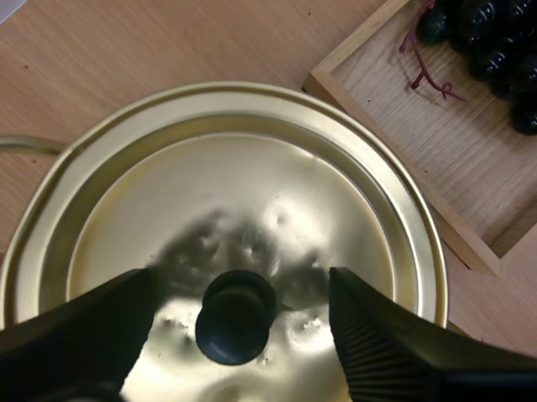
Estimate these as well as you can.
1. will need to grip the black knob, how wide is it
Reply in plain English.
It measures about 0.022 meters.
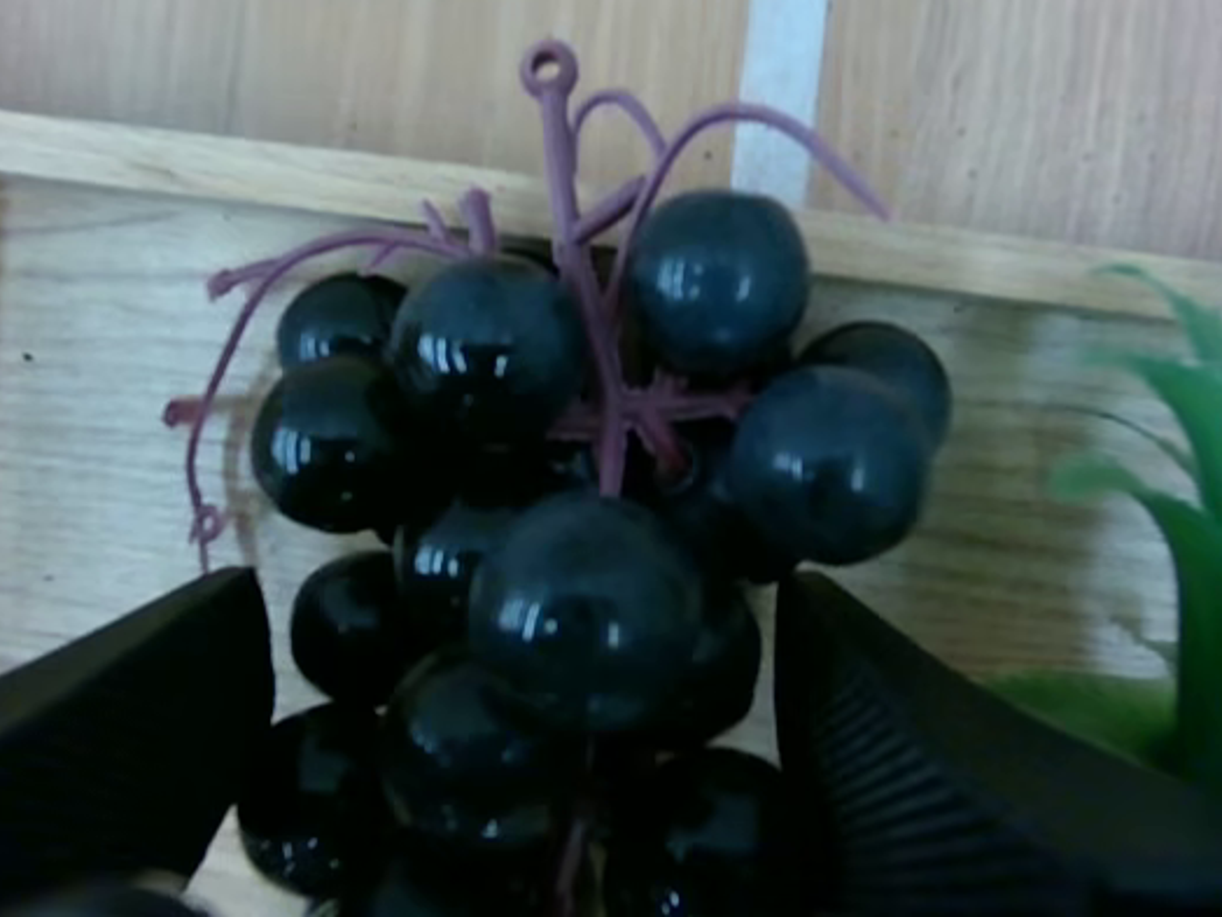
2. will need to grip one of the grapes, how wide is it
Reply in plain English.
It measures about 0.021 meters.
